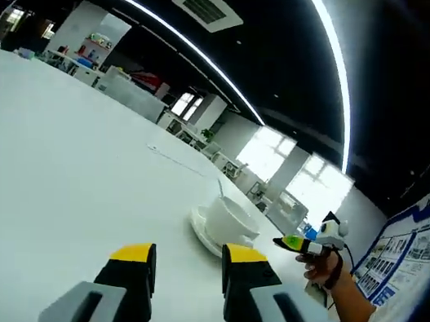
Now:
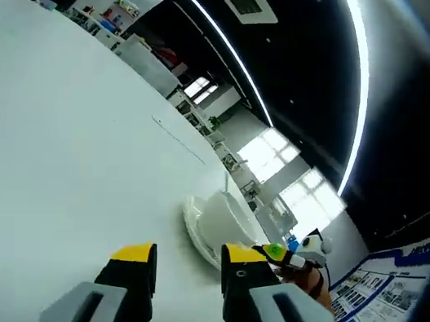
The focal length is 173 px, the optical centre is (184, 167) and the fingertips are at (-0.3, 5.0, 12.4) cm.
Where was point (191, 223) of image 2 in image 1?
[199, 230]
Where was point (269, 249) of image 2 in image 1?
[288, 240]
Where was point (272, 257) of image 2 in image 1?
[291, 246]
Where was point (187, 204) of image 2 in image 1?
[192, 215]
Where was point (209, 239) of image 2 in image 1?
[219, 241]
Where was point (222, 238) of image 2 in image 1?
[229, 236]
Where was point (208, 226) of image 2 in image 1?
[215, 229]
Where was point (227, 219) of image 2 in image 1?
[229, 220]
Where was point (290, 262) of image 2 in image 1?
[308, 249]
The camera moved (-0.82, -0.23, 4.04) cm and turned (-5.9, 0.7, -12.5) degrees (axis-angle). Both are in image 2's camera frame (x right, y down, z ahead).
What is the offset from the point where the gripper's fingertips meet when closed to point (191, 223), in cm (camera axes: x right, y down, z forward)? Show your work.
Same point in image 1: (199, 230)
Lens distortion: too large to triangulate
Estimated depth ~ 23.2 cm
Right of the camera ~ 0.9 cm
Down from the camera ~ 7.8 cm
Offset = (right, down, depth) - fingertips = (0.9, 7.8, 23.2) - (-0.3, 5.0, 12.4) = (1.2, 2.8, 10.8) cm
Between the fingers? no
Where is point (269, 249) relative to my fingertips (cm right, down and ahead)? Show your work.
Same point in image 1: (288, 240)
Lens distortion: too large to triangulate
Estimated depth ~ 25.8 cm
Right of the camera ~ 15.4 cm
Down from the camera ~ 14.9 cm
Offset = (right, down, depth) - fingertips = (15.4, 14.9, 25.8) - (-0.3, 5.0, 12.4) = (15.7, 9.9, 13.4) cm
Between the fingers? no
